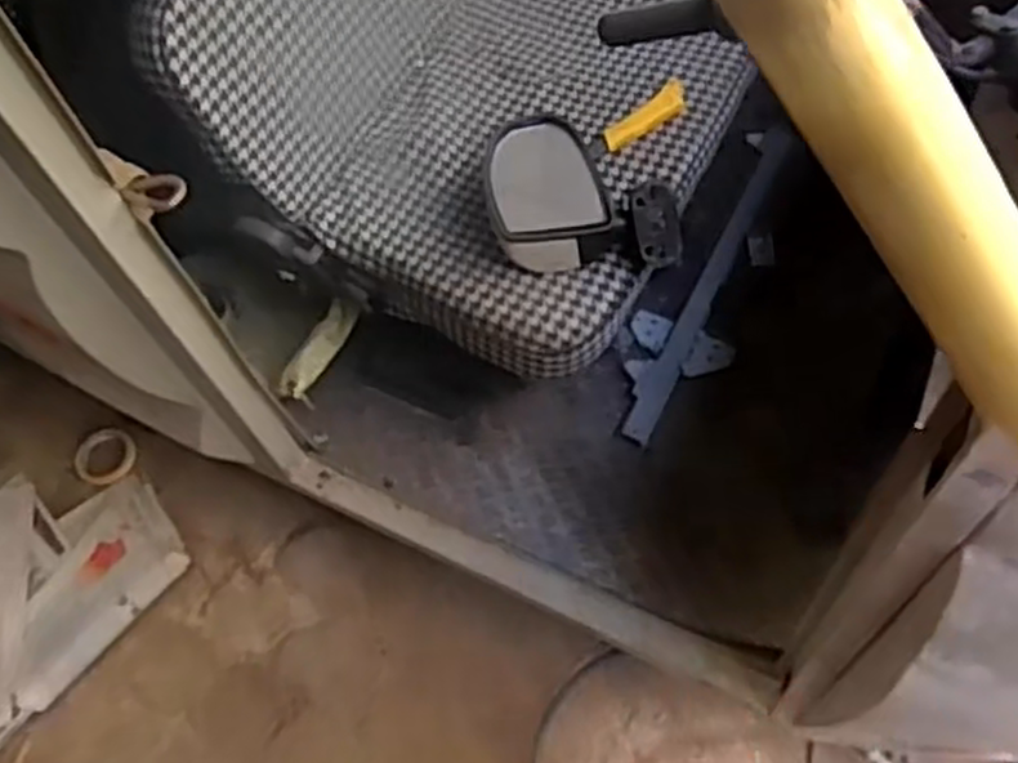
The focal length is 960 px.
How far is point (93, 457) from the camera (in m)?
1.649
